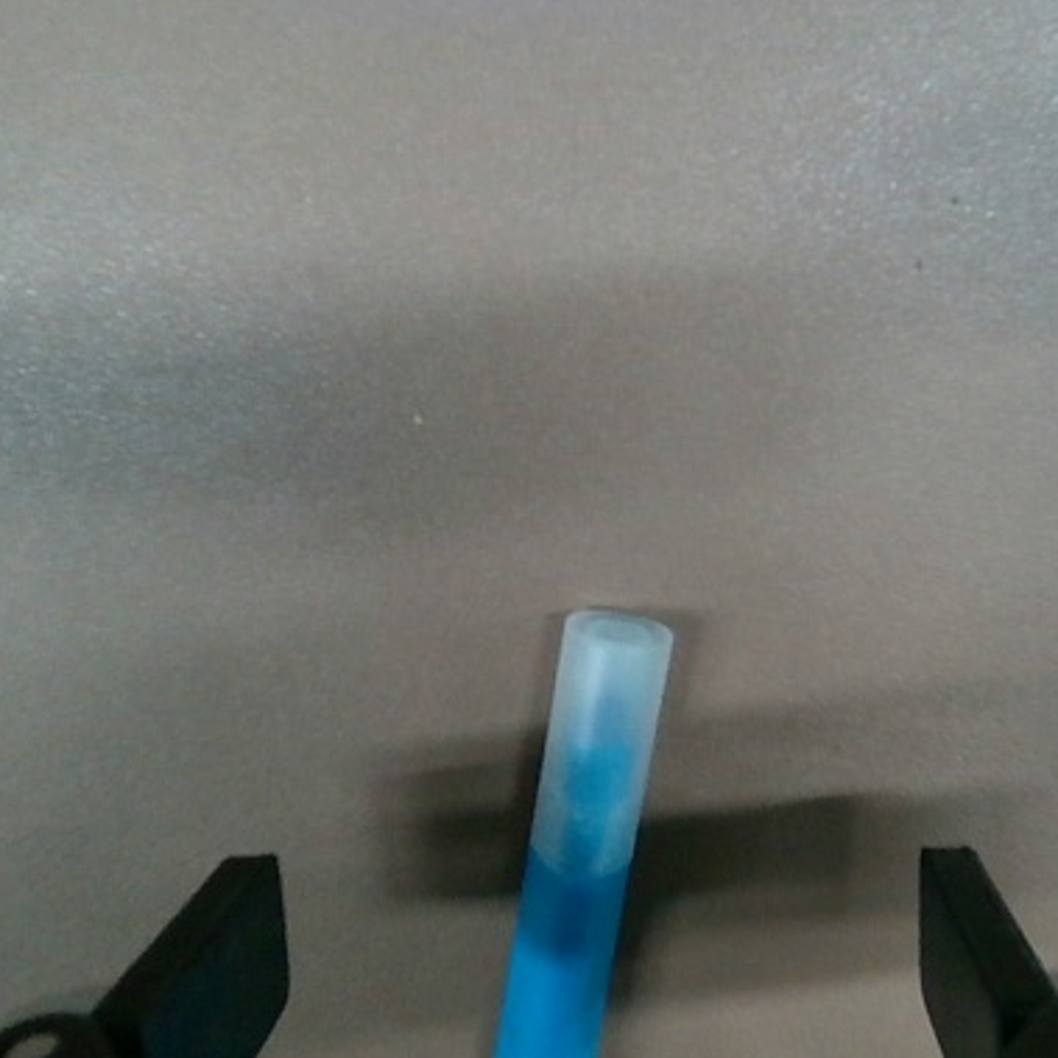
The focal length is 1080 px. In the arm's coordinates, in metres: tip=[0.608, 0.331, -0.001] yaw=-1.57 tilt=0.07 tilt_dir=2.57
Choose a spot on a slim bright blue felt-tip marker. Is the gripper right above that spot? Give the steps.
Slim bright blue felt-tip marker: at (576, 894)
Spot straight below the gripper: (602, 869)
Offset right in the picture ≈ -0.003 m
Offset up in the picture ≈ 0.004 m
Picture right, in the arm's axes = (cos(yaw), sin(yaw)) = (cos(-1.57), sin(-1.57)) = (0.001, -1.000)
Picture up, in the arm's axes = (-sin(yaw), cos(yaw)) = (1.000, 0.001)
Move = offset right × picture right + offset up × picture up = -0.003 × (0.001, -1.000) + 0.004 × (1.000, 0.001) = (0.004, 0.003) m
New position = tip + move = (0.608, 0.331) + (0.004, 0.003) = (0.612, 0.334) m
Distance to move = √(0.004² + 0.003²) = 0.005 m
Lined up (within 0.02 m)? 0.005 < 0.02, so yes
